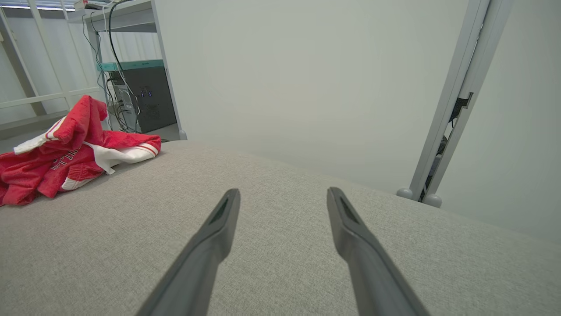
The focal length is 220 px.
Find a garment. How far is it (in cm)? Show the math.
Location: (65, 163)
Edges: (59, 120), (85, 184)
Apparent size = √((85 − 59)² + (184 − 120)²) = 69 px
Real size ≈ 10.9 cm
Depth = focal length × real size ÷ apparent size = 220 × 10.9 ÷ 69 = 34.8 cm
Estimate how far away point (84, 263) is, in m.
0.218
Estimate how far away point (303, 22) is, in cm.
53.3
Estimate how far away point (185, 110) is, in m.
0.919
